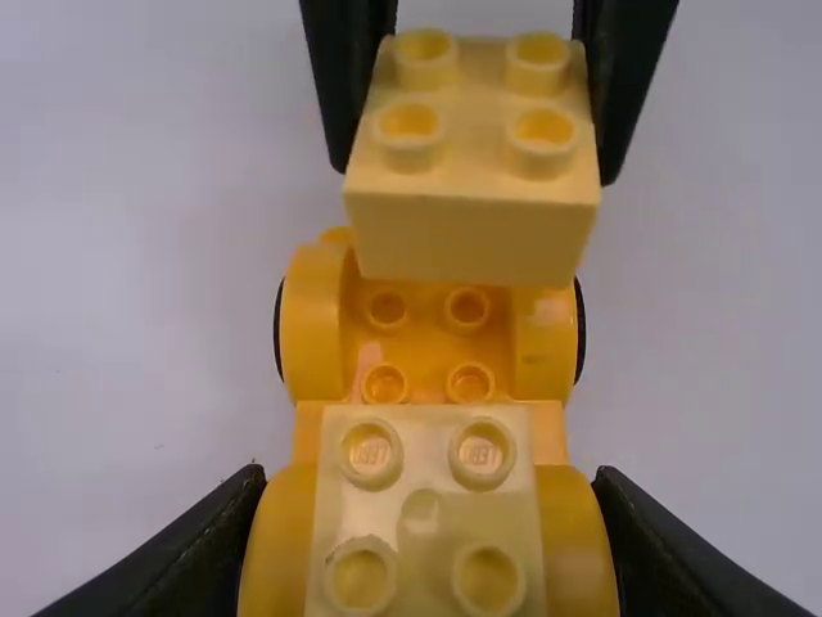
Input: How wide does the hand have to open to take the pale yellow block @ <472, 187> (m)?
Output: Close to 0.031 metres.
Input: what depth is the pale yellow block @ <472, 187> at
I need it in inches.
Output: About 2.4 inches.
